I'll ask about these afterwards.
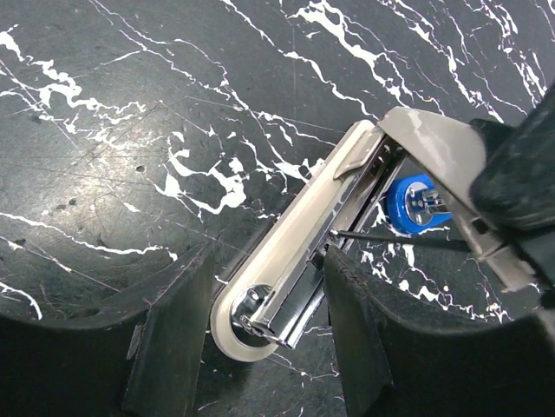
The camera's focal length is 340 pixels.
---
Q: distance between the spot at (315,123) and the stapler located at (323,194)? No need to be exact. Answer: 5 cm
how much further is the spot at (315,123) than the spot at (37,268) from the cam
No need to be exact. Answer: 7 cm
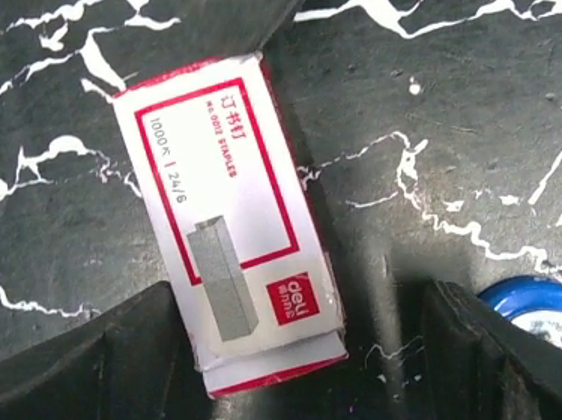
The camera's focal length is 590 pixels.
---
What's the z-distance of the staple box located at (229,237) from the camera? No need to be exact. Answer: 14 cm
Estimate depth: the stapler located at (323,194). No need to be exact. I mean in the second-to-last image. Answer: 17 cm
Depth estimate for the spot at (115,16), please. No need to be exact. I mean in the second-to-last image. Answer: 15 cm
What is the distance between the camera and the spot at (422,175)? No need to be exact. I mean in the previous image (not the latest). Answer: 23 cm
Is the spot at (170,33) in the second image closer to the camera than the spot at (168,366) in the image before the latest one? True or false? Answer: false
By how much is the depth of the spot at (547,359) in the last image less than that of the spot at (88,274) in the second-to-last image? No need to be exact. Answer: 4 cm
